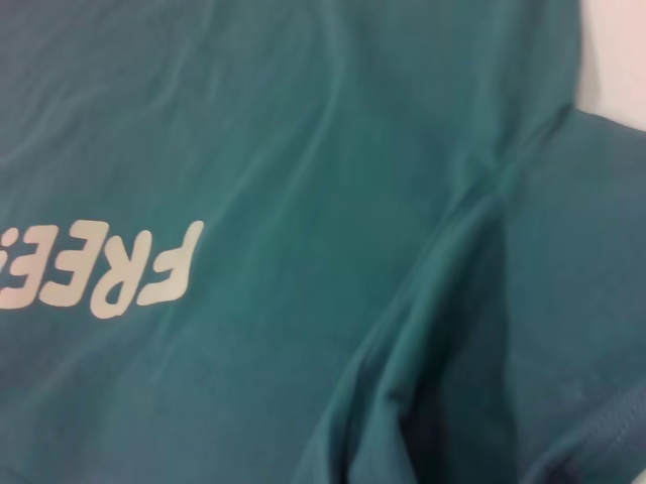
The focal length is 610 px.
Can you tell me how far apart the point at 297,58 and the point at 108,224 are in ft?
0.471

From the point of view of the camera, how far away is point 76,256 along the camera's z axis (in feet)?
1.168

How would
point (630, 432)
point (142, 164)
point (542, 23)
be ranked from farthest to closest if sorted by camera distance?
point (142, 164) → point (542, 23) → point (630, 432)

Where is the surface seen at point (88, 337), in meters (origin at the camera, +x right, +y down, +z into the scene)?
(-0.126, 0.049, 0.322)

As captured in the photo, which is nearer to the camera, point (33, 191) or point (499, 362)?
point (499, 362)

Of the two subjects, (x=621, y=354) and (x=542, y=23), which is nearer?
(x=621, y=354)

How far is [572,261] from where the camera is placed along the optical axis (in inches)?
8.76

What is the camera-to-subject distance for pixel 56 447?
0.299 metres

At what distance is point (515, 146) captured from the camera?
0.251m

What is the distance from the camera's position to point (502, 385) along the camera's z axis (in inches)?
8.49

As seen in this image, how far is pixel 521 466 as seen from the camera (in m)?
0.203

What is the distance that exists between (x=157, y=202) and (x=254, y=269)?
0.089 m

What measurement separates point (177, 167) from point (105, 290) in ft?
0.257

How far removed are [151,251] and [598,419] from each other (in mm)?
229

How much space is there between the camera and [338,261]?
0.881ft

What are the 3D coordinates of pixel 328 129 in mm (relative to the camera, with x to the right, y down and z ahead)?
(0, -58, 305)

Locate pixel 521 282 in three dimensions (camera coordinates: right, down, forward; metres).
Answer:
(0.071, 0.014, 0.227)

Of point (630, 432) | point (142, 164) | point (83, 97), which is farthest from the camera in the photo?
point (83, 97)

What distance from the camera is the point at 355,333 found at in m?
0.250

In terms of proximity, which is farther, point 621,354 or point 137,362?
point 137,362

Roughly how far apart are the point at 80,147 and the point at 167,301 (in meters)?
0.155

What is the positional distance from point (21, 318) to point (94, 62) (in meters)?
0.192

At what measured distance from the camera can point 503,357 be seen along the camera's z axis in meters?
0.219
